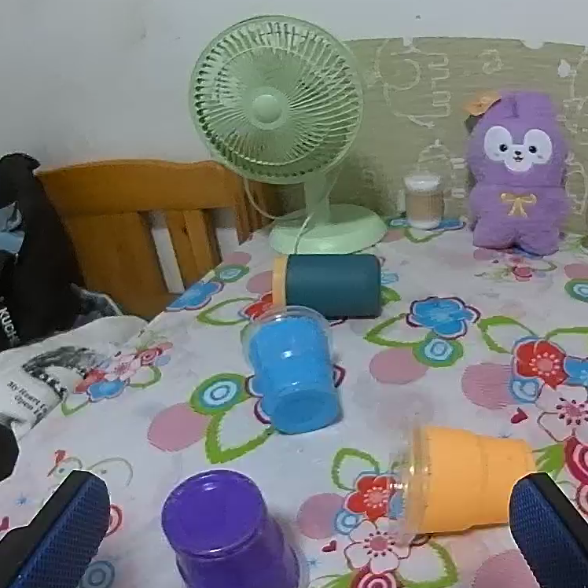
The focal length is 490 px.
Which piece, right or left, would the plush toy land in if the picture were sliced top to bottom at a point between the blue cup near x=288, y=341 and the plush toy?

right

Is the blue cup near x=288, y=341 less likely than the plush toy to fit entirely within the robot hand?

no

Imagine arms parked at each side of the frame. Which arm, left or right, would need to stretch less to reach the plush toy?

right

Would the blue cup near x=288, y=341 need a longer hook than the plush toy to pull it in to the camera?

no

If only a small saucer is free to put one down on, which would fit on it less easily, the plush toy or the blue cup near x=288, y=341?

the plush toy

